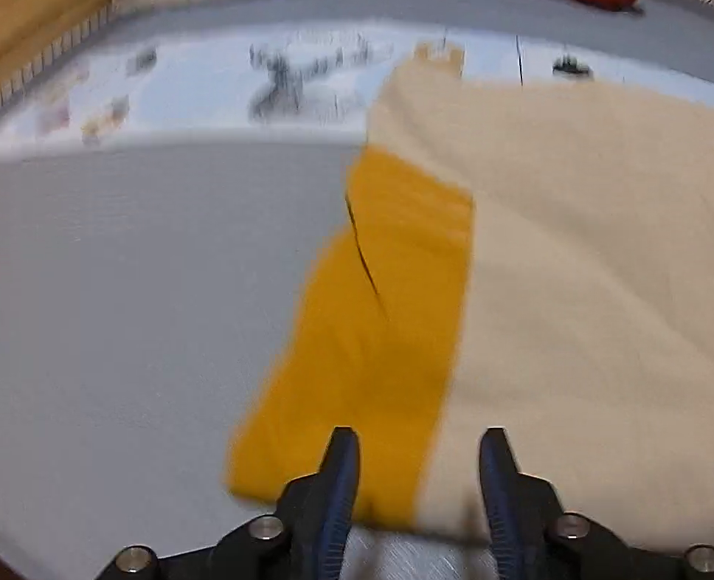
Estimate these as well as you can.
The camera sees the garment seen at (x=645, y=281) at a depth of 9.0 inches.
Relative to the camera, the spot at (x=321, y=256) sits at a depth of 11.5 inches.
From where the picture was taken, the bed seen at (x=54, y=303) is about 11.5 inches away.
Seen from the camera, of the spot at (x=101, y=446) and the spot at (x=445, y=195) the further one is the spot at (x=445, y=195).
The estimated distance from the garment seen at (x=645, y=281) to the bed seen at (x=54, y=303) is 16.0 inches.
The spot at (x=387, y=543) appears at a camera distance of 7.0 inches.
The spot at (x=474, y=114) and the spot at (x=601, y=373) sit about 9.2 inches from each other.
Relative to the camera, the spot at (x=601, y=373) sits at a depth of 7.7 inches.
